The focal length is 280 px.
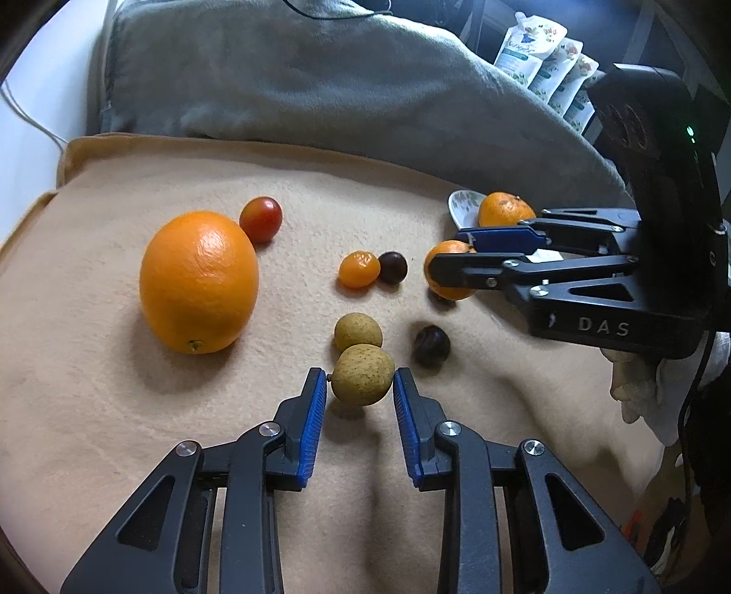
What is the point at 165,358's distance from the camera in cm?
11.5

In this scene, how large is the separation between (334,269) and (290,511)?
150 mm

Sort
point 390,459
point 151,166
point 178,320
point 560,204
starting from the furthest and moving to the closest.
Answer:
1. point 560,204
2. point 151,166
3. point 390,459
4. point 178,320

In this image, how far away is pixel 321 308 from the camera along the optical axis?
168 mm

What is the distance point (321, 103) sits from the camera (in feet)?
0.715

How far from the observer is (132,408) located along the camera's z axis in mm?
93

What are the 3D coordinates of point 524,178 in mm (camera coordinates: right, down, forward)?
(237, -180, 327)

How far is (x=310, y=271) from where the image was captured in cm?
18.4

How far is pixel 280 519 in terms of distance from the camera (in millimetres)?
89

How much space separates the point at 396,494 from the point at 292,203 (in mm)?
221

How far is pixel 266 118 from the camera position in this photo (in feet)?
0.730

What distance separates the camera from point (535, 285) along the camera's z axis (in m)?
0.098

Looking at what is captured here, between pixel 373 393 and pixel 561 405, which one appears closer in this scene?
pixel 373 393

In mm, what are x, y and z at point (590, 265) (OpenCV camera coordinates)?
(92, -15, 84)

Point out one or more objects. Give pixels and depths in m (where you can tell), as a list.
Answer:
- red tomato (260, 220): 0.173 m
- beige blanket (113, 388)
- tan longan (363, 376): 0.111 m
- dark round fruit (431, 345): 0.157 m
- dark grape (392, 267): 0.191 m
- small orange kumquat (359, 268): 0.177 m

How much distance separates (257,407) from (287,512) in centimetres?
5.1

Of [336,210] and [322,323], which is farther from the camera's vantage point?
[336,210]

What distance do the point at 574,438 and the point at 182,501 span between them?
24.7 cm
